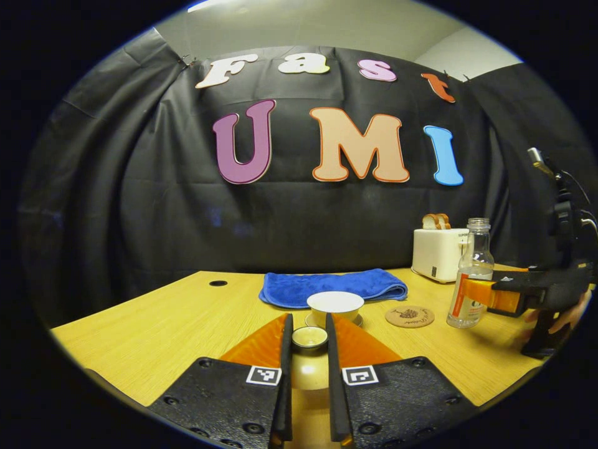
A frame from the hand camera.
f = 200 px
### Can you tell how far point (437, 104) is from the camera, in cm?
About 56.8 cm

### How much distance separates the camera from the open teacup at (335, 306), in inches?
About 10.1 in

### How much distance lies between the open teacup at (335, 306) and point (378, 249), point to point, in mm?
About 414 mm

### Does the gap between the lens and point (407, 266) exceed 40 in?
No

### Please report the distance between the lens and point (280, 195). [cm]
About 60.7 cm

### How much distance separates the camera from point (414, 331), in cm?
About 22.3 cm

